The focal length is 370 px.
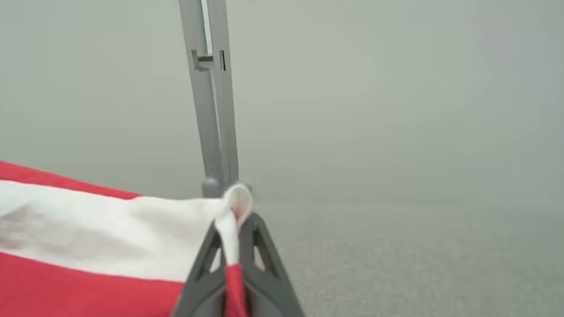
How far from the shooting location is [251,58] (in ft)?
2.172

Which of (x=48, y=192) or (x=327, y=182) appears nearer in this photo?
(x=48, y=192)

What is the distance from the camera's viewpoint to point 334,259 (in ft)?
1.203

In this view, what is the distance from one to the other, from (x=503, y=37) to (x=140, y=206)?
2.220 feet

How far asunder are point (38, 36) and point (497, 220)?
0.799m

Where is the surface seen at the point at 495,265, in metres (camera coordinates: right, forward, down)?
(0.204, 0.377, 0.104)

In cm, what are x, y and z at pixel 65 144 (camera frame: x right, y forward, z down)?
(-47.8, 75.7, -3.4)

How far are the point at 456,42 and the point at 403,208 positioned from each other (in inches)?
12.92

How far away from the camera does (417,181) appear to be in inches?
29.69

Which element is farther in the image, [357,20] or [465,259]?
[357,20]

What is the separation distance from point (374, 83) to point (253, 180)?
0.940ft

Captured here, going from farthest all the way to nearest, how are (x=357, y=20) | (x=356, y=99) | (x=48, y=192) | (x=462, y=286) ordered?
(x=356, y=99)
(x=357, y=20)
(x=462, y=286)
(x=48, y=192)

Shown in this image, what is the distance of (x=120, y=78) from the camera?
69.1 centimetres

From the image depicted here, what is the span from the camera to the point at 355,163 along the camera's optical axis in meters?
0.743

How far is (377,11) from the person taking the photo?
2.052 ft

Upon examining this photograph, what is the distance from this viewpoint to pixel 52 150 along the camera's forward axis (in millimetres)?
765

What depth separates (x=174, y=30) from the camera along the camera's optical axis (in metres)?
0.654

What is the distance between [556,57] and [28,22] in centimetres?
90.8

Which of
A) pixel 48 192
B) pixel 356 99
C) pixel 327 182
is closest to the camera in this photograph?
pixel 48 192

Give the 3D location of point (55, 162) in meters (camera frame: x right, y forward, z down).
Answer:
(-0.517, 0.777, 0.007)

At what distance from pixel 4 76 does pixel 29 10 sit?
0.157m

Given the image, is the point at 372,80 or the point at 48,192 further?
the point at 372,80

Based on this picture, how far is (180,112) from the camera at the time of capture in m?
0.719
